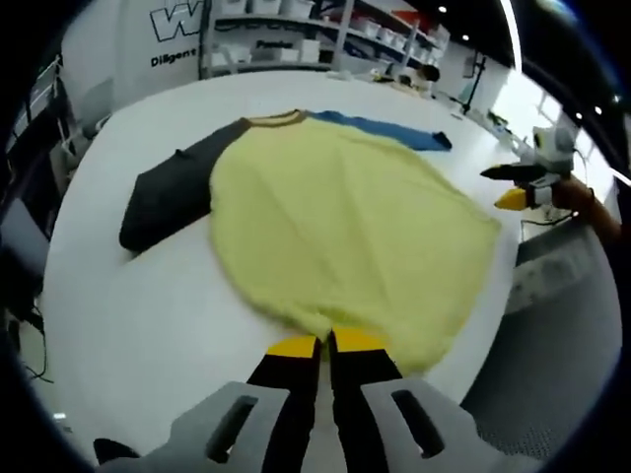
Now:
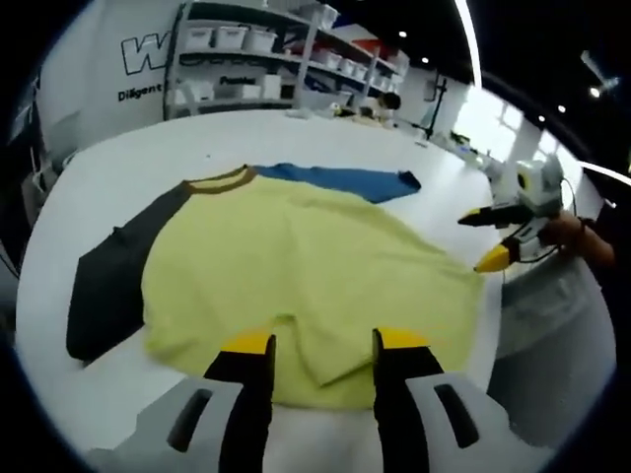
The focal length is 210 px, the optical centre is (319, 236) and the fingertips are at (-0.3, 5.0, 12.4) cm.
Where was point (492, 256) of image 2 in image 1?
[510, 194]
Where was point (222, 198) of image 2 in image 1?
[278, 132]
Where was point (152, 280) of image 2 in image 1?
[218, 183]
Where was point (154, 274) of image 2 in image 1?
[220, 179]
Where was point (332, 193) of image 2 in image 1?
[375, 137]
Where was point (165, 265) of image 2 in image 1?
[229, 174]
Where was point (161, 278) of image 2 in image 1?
[226, 182]
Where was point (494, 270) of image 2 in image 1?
[512, 208]
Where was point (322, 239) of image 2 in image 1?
[367, 166]
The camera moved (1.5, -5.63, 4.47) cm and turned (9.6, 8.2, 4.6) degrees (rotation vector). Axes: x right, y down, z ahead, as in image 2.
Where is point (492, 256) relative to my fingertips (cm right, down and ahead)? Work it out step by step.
In image 1: (510, 194)
Lens distortion: too large to triangulate
Depth by eye ~ 17.9 cm
Right of the camera ~ 19.8 cm
Down from the camera ~ 2.4 cm
From the fingertips = (right, down, depth) - fingertips = (19.8, 2.4, 17.9) - (-0.3, 5.0, 12.4) = (20.1, -2.6, 5.5) cm
Would closing now pinch that exact spot? no
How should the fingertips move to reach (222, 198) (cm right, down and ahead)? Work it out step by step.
In image 1: (278, 132)
Lens distortion: too large to triangulate
Depth by eye ~ 26.7 cm
Right of the camera ~ -13.6 cm
Down from the camera ~ -5.2 cm
From the fingertips = (right, down, depth) - fingertips = (-13.6, -5.2, 26.7) - (-0.3, 5.0, 12.4) = (-13.3, -10.2, 14.3) cm
Would closing now pinch that exact spot? no
